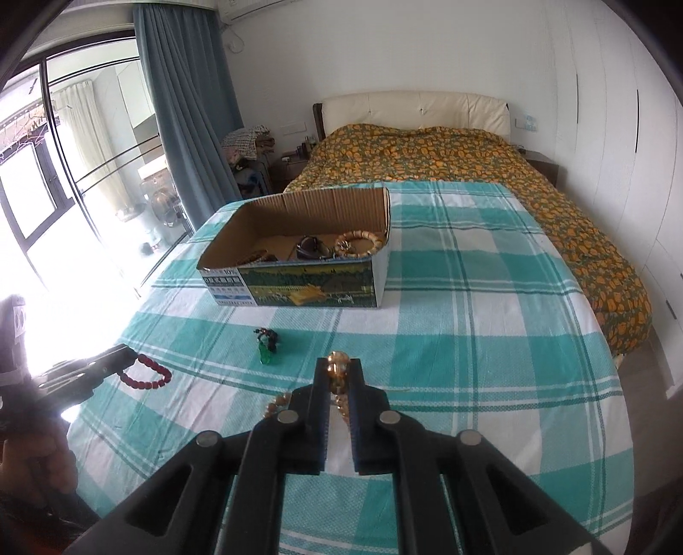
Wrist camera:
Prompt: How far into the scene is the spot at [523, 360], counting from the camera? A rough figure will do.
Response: The depth is 0.25 m.

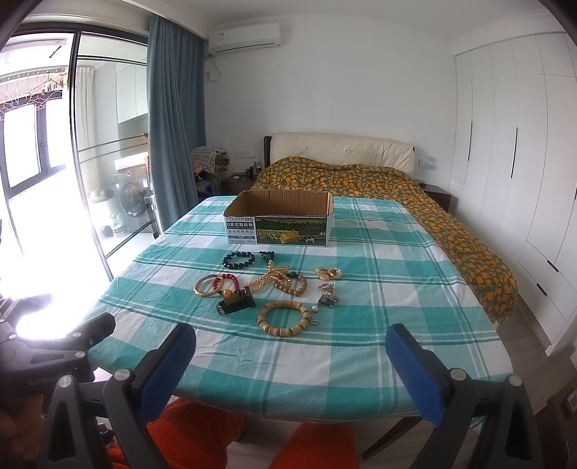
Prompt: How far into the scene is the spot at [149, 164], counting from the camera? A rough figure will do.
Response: The depth is 1.75 m.

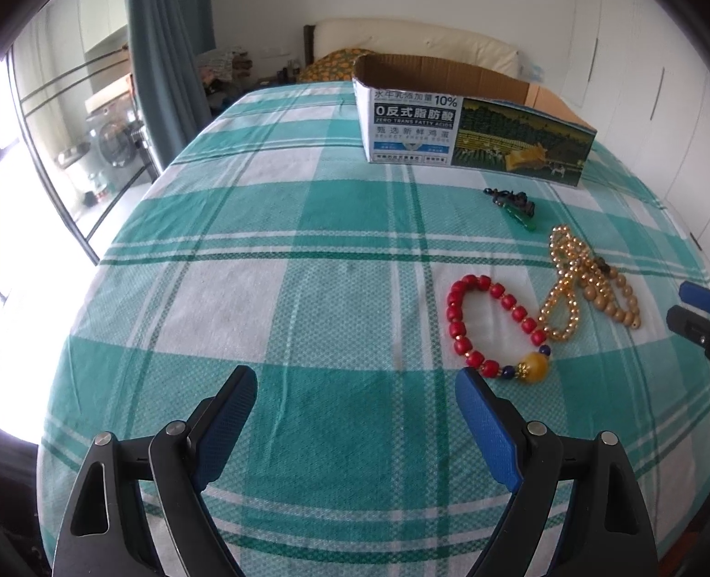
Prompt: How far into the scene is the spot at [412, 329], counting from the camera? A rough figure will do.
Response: The depth is 0.15 m.

